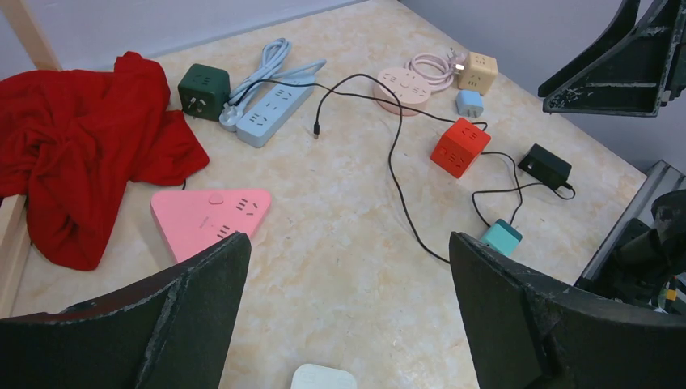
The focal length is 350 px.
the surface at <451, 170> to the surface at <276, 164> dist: 27.3 centimetres.
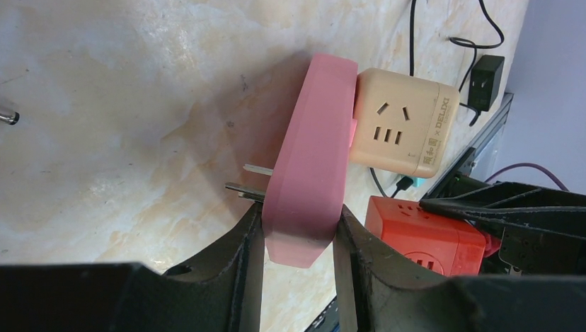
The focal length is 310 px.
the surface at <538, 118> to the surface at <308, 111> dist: 76.0 centimetres.
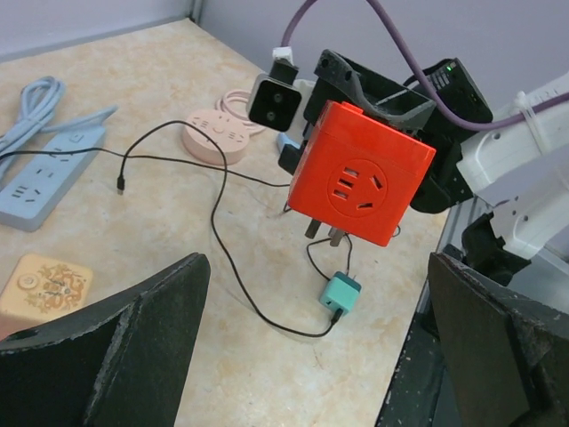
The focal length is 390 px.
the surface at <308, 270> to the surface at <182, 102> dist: 37.0 centimetres.
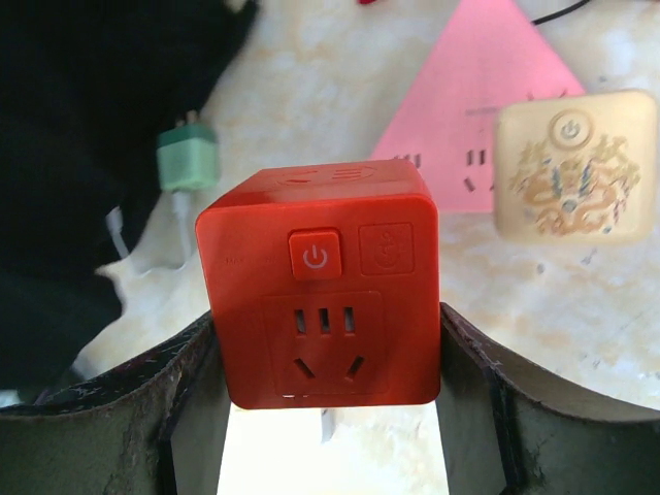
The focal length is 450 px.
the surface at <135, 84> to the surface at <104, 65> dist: 2.5 centimetres.
